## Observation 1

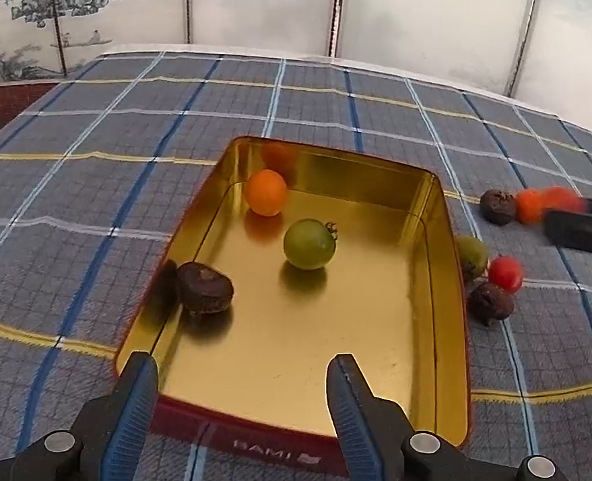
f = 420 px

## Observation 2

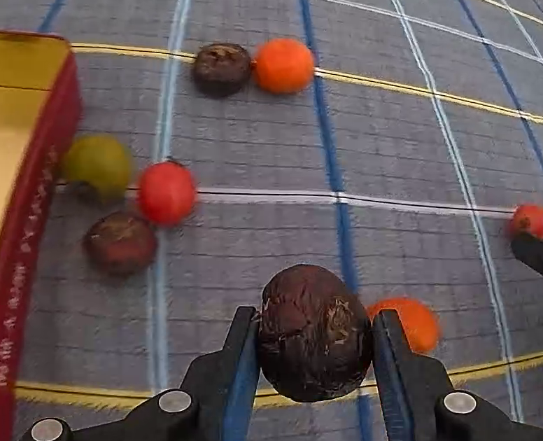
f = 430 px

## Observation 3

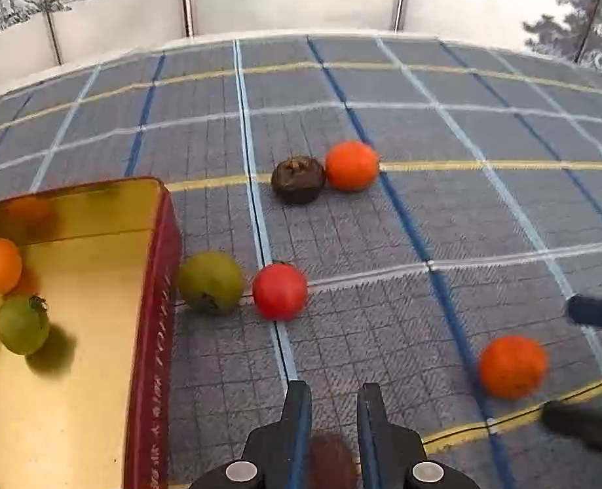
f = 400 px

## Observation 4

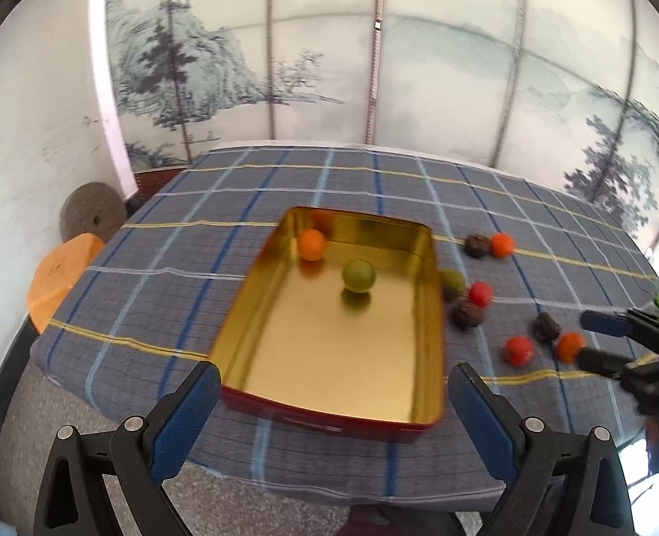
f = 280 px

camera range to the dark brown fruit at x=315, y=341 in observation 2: 10.4cm
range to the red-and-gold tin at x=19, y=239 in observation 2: 17.0cm
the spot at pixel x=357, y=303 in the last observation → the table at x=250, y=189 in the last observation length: 30.9cm
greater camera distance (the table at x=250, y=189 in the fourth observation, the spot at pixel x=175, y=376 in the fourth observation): The table at x=250, y=189 in the fourth observation
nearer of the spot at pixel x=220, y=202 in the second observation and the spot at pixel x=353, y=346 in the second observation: The spot at pixel x=353, y=346 in the second observation
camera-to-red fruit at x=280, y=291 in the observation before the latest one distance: 21.3cm
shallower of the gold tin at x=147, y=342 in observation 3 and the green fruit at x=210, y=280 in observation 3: The gold tin
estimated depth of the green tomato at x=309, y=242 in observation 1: 28.1cm
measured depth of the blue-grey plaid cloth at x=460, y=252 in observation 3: 26.5cm
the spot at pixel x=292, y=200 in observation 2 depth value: 24.6cm
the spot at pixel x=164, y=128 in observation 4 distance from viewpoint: 118.5cm
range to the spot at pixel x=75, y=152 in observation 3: 35.0cm
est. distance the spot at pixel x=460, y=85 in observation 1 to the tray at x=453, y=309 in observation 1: 57.6cm
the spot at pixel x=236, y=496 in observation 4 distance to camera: 56.1cm
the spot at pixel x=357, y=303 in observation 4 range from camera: 29.3cm
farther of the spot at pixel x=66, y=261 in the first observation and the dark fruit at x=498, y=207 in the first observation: The dark fruit at x=498, y=207 in the first observation
